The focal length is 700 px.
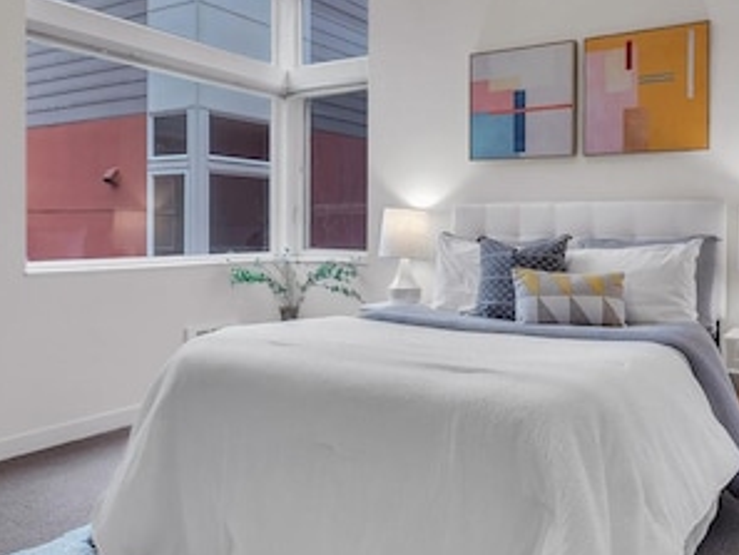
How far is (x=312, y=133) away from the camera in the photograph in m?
4.98

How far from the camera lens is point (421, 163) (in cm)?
412

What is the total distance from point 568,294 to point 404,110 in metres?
1.96

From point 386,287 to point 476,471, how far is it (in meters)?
2.94

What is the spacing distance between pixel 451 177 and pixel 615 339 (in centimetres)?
195

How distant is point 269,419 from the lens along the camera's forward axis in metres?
1.88

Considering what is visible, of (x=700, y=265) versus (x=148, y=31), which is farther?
(x=148, y=31)

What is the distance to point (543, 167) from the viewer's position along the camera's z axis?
3.66 meters

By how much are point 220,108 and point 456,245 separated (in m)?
2.03

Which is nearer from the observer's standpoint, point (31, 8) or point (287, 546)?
point (287, 546)

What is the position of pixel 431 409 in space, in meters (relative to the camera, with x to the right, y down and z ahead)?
(0.15, 0.31, 1.62)

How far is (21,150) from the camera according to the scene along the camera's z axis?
11.1 feet

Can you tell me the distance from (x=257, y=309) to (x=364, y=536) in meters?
3.05

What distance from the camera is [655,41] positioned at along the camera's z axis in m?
3.25

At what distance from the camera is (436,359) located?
1.90m

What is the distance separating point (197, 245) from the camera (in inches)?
176

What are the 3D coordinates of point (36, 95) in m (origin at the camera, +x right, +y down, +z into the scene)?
(-1.64, -0.91, 3.59)

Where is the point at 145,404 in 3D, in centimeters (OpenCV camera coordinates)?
(-68, 39, 221)

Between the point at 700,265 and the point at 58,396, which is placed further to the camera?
the point at 58,396

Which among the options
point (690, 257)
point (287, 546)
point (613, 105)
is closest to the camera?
point (287, 546)

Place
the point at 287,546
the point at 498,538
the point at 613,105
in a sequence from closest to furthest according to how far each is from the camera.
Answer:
the point at 498,538 → the point at 287,546 → the point at 613,105

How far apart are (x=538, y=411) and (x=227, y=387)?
2.97ft

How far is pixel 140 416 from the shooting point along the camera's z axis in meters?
2.23
